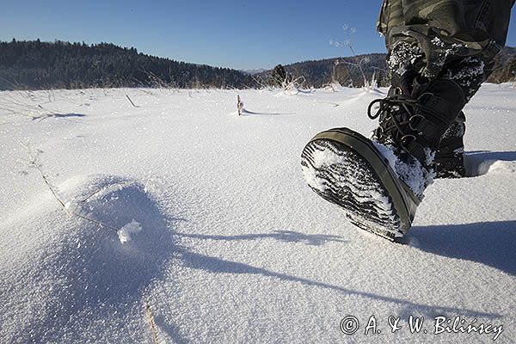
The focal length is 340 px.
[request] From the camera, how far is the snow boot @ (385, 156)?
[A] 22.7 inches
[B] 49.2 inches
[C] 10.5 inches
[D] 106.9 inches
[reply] A
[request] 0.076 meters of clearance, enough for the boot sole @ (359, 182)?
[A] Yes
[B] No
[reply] B
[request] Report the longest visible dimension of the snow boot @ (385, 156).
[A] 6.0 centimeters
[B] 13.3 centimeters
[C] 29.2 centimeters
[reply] C
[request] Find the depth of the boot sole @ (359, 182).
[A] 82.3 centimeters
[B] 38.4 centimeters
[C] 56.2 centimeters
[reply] C
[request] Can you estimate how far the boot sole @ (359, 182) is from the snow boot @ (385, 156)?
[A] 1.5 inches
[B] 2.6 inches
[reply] B
